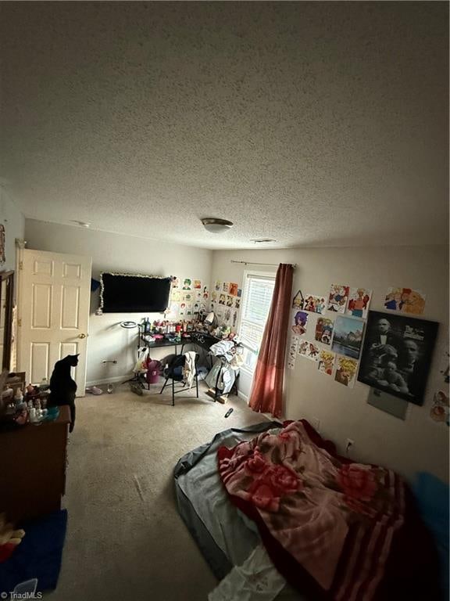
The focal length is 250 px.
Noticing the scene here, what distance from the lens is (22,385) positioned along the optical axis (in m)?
2.22

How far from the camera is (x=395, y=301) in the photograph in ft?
7.25

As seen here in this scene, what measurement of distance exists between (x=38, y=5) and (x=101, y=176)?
95cm

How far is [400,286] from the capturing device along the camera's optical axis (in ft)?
7.16

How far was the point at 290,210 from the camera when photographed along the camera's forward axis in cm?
155

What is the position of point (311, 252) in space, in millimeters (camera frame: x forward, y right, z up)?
(2977, 1020, 568)

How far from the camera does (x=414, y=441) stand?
6.66ft

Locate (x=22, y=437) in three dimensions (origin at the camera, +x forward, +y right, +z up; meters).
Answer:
(1.77, -1.43, -0.97)

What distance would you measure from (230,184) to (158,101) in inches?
22.5

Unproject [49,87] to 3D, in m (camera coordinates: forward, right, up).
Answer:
(0.67, -0.47, 0.57)

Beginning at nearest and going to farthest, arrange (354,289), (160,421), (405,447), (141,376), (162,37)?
(162,37) → (405,447) → (354,289) → (160,421) → (141,376)

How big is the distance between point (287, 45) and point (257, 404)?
11.6ft

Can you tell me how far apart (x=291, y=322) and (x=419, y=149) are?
2.55 metres

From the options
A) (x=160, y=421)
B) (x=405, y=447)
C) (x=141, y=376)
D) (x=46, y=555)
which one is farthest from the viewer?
(x=141, y=376)

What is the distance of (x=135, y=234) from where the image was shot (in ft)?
11.9

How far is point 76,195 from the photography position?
173 centimetres

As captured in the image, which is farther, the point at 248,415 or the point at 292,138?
the point at 248,415

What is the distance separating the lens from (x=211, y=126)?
0.77 meters

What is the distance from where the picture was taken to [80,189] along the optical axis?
1593 mm

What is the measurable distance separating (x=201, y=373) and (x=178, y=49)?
407 cm

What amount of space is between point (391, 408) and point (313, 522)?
112 centimetres

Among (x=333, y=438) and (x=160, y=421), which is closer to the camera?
(x=333, y=438)

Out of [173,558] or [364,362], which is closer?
[173,558]
